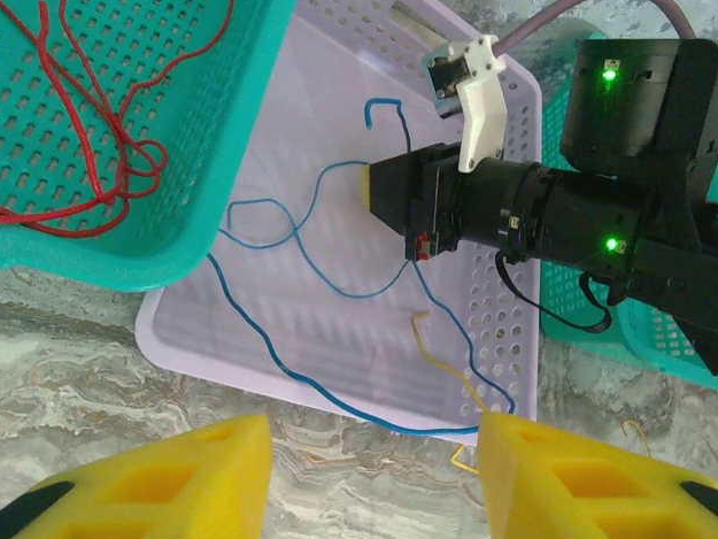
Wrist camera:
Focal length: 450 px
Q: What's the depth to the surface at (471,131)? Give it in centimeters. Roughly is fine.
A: 26 centimeters
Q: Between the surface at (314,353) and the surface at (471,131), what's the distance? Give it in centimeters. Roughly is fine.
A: 18 centimeters
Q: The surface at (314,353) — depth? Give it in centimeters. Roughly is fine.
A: 32 centimeters
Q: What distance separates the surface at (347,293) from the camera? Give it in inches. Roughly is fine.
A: 14 inches
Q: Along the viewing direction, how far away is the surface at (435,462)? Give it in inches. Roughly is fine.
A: 14 inches
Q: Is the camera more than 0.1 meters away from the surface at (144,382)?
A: Yes
